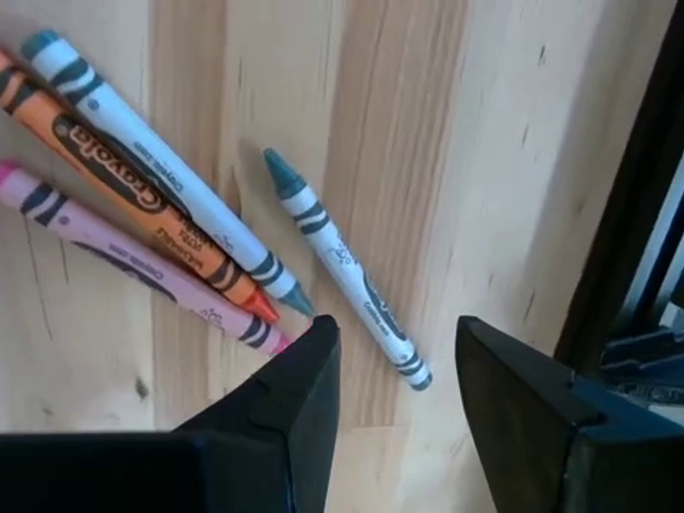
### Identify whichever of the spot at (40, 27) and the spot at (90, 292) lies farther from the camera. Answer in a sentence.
Of the spot at (40, 27) and the spot at (90, 292), the one farther from the camera is the spot at (90, 292).

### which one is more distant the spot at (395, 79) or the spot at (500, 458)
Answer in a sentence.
Seen from the camera, of the spot at (395, 79) and the spot at (500, 458) the further one is the spot at (395, 79).

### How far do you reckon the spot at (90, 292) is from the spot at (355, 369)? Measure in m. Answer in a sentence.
The real-world distance between the spot at (90, 292) and the spot at (355, 369) is approximately 0.083 m.

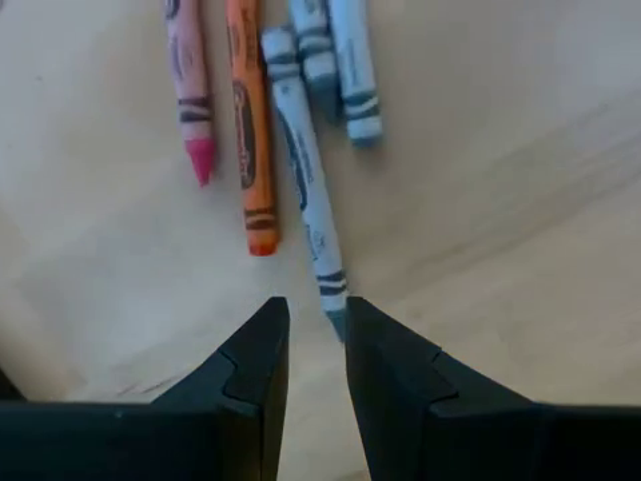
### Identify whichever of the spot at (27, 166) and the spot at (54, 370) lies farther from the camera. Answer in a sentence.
Of the spot at (27, 166) and the spot at (54, 370), the one farther from the camera is the spot at (54, 370).

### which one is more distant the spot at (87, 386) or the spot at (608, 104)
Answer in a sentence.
Seen from the camera, of the spot at (87, 386) and the spot at (608, 104) the further one is the spot at (87, 386).

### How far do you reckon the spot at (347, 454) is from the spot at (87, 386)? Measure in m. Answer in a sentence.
The real-world distance between the spot at (347, 454) and the spot at (87, 386) is approximately 0.101 m.

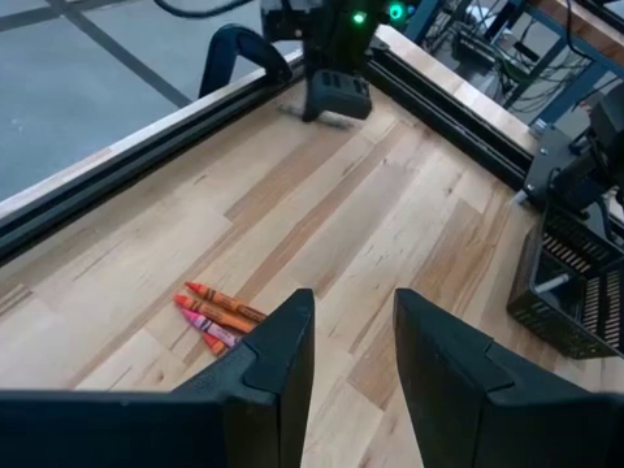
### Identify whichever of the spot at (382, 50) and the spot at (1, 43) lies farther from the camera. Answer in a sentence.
Of the spot at (382, 50) and the spot at (1, 43), the one farther from the camera is the spot at (1, 43).

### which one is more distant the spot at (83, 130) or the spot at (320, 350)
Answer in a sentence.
Seen from the camera, of the spot at (83, 130) and the spot at (320, 350) the further one is the spot at (83, 130).

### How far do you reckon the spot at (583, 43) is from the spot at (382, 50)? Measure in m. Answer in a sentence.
The real-world distance between the spot at (583, 43) and the spot at (382, 50) is approximately 1.039 m.

